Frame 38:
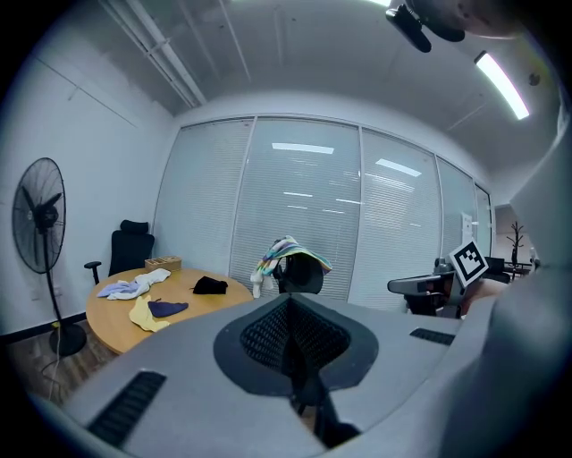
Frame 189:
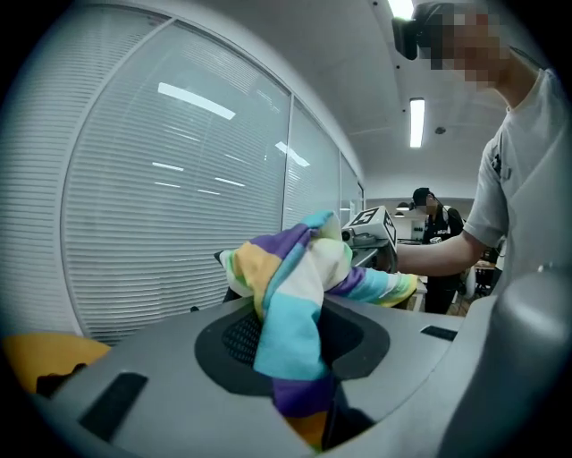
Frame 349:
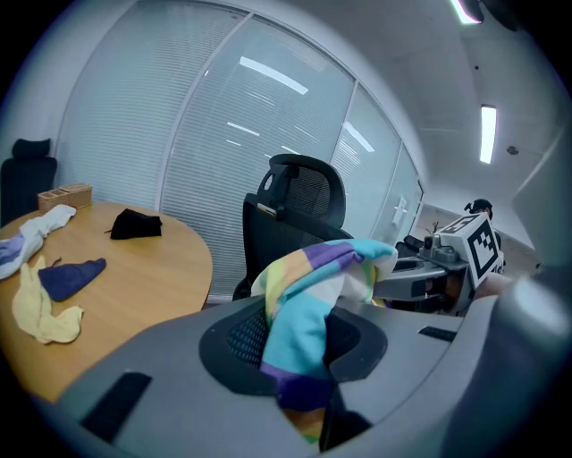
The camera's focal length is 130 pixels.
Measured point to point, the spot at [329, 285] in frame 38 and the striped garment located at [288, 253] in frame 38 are 31.3 in apart.
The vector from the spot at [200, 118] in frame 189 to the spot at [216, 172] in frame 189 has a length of 11.0 in.
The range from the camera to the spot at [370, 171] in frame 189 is 121.0 in.
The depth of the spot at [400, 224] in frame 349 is 81.8 in.
